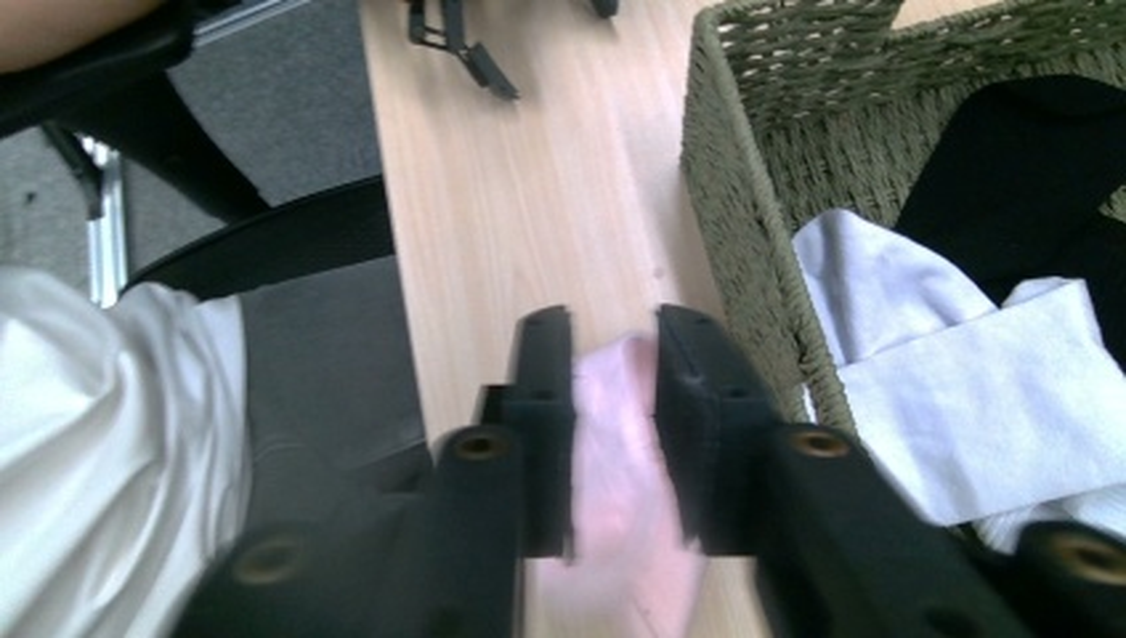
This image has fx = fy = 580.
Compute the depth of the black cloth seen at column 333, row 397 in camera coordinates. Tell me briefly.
About 438 millimeters.
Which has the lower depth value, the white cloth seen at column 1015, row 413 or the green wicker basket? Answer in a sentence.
The closer one is the white cloth.
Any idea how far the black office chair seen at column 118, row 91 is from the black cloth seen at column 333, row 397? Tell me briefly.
About 266 millimeters, straight-line.
